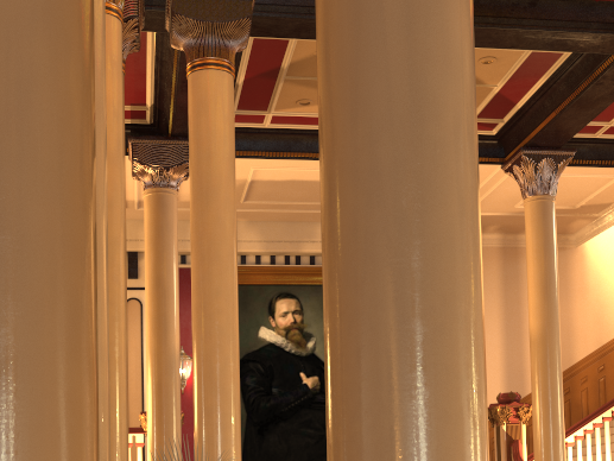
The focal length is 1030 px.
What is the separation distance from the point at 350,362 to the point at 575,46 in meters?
7.80

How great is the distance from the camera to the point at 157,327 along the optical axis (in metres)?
10.8

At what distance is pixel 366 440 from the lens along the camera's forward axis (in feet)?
6.74

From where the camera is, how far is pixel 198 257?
7.86 m

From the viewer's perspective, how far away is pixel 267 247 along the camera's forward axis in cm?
1594

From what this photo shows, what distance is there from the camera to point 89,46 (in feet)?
7.41

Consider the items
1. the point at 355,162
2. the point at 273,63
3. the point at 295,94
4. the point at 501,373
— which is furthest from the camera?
the point at 501,373

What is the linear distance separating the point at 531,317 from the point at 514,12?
3.89 m

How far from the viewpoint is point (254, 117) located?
38.1 ft

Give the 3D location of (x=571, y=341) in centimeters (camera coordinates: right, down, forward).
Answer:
(443, 182, 1698)

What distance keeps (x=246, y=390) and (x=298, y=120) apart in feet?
17.7

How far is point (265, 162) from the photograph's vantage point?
43.9 ft

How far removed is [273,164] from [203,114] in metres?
5.39

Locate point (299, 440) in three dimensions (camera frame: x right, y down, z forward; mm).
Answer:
(-74, 3190, 15599)

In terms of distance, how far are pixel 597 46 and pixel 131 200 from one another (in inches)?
292

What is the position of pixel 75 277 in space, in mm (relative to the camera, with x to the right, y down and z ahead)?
(-453, 95, 2070)

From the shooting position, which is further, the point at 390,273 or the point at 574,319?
the point at 574,319

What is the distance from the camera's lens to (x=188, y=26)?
821cm

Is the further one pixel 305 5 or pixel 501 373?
pixel 501 373

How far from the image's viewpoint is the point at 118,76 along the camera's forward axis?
286 inches

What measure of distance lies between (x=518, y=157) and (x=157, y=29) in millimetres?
4800

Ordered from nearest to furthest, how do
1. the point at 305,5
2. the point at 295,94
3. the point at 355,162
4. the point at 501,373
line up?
1. the point at 355,162
2. the point at 305,5
3. the point at 295,94
4. the point at 501,373

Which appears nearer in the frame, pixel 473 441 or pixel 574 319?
pixel 473 441
